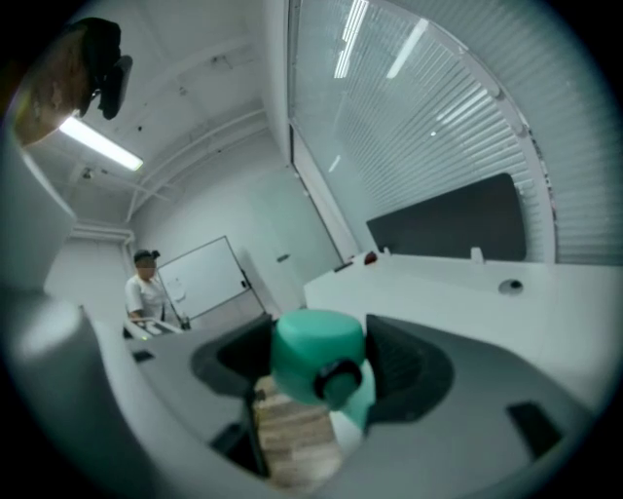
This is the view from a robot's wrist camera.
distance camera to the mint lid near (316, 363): 64 millimetres
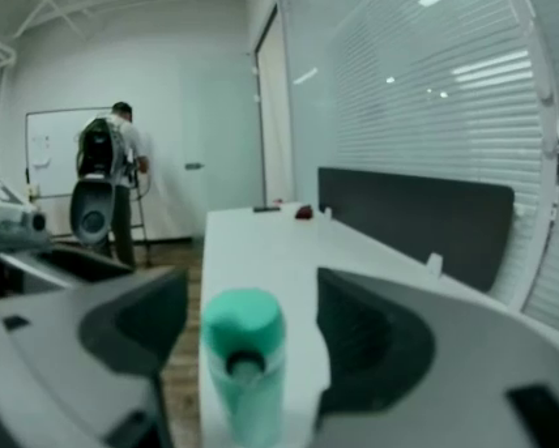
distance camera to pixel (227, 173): 2182 millimetres
